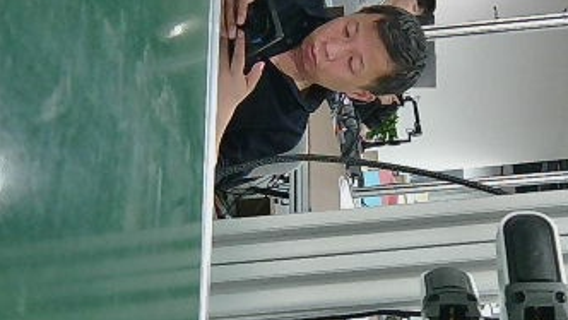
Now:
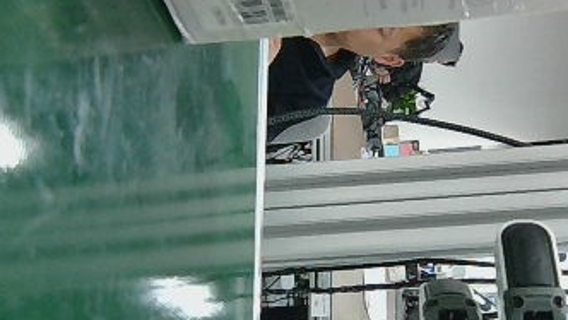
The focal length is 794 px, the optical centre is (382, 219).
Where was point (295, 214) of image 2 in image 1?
[267, 267]
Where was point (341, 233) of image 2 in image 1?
[312, 286]
